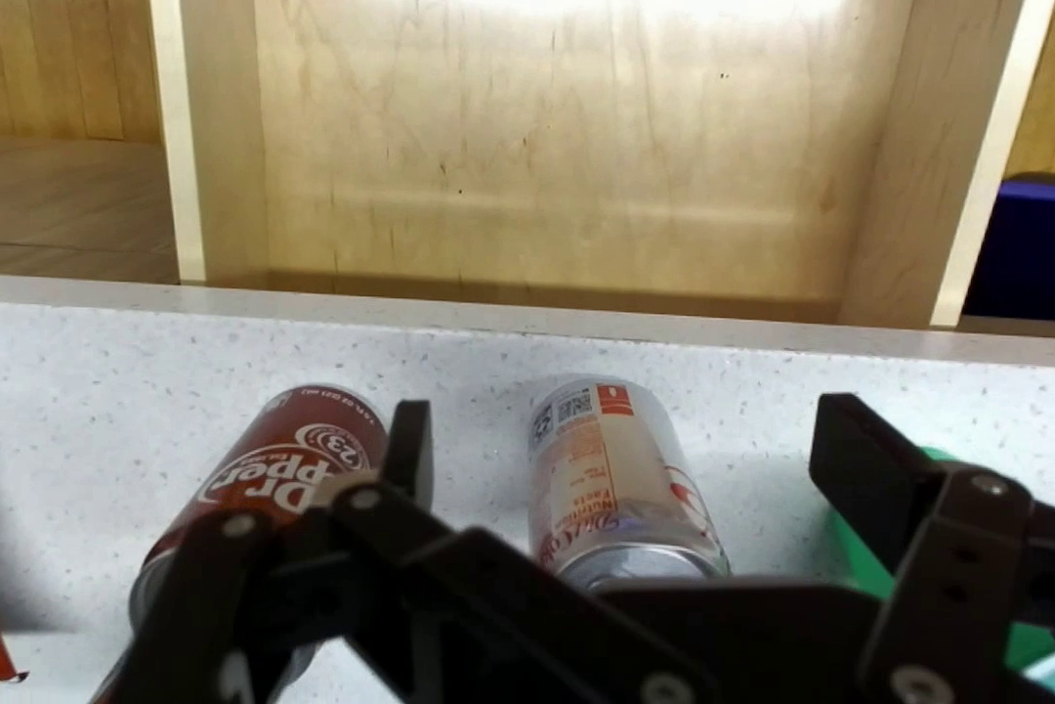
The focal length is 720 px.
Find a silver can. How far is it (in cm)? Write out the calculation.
Location: (616, 480)
Edge pixels: (528, 487), (690, 471)
Apparent size = √((690 − 528)² + (487 − 471)²) = 163 px
Actual size ≈ 5.3 cm
Distance from the camera = focal length × actual size ÷ apparent size = 720 × 5.3 ÷ 163 = 23.4 cm
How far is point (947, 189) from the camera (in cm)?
32.1
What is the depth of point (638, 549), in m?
0.194
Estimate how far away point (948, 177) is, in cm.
32.2
